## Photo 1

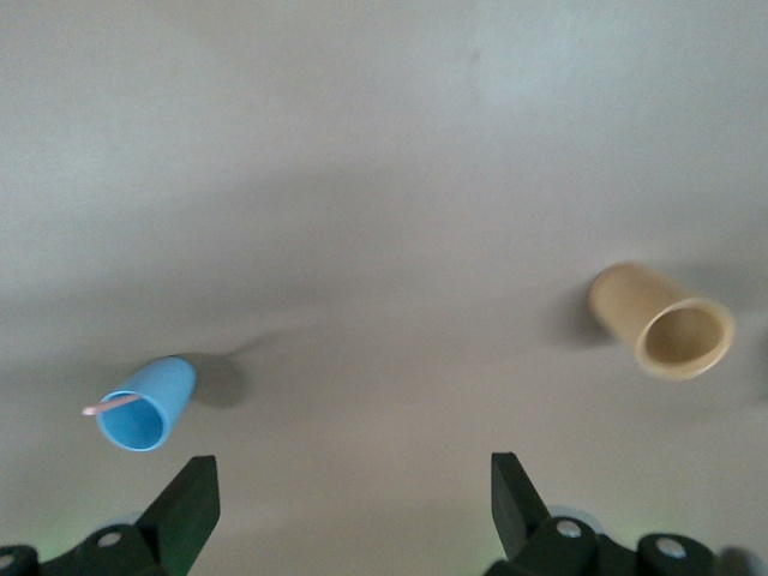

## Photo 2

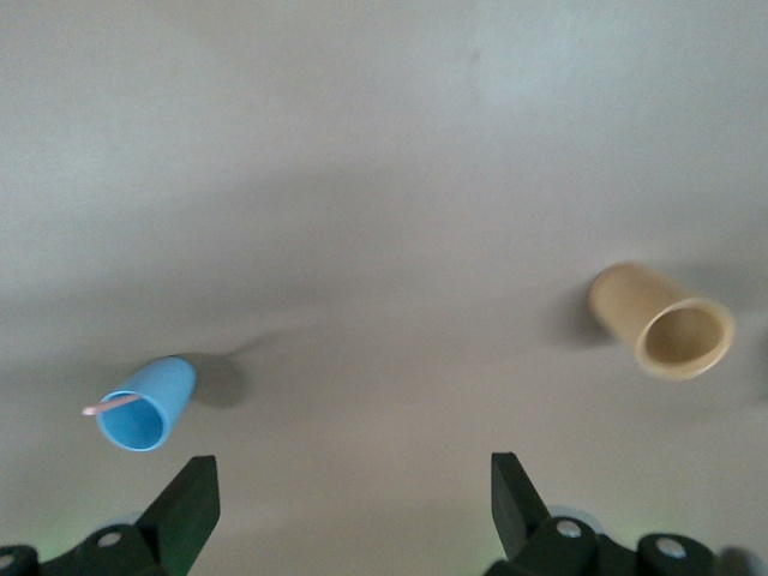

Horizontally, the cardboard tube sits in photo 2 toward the right.
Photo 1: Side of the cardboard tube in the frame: right.
